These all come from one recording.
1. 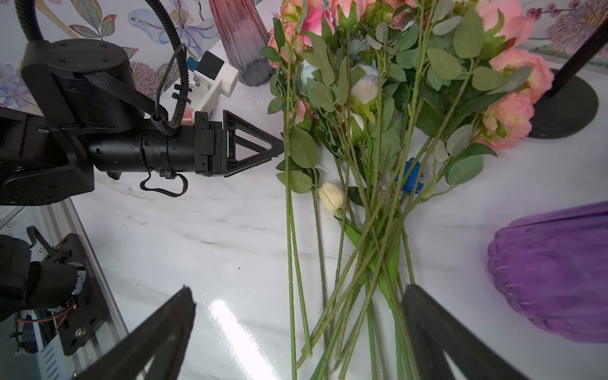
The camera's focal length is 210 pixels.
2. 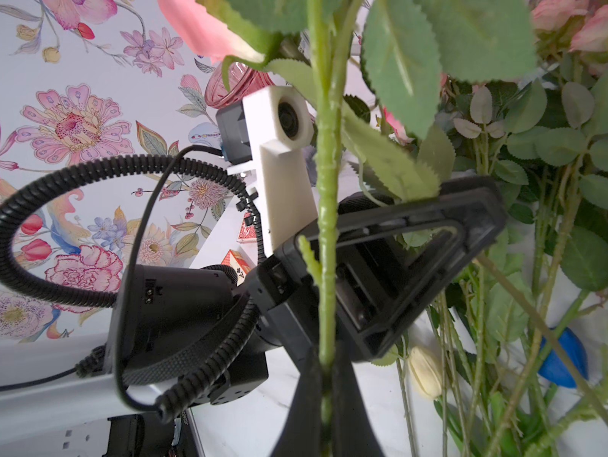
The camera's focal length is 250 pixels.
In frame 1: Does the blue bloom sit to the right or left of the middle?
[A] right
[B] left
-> A
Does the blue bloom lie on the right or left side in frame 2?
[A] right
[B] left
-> B
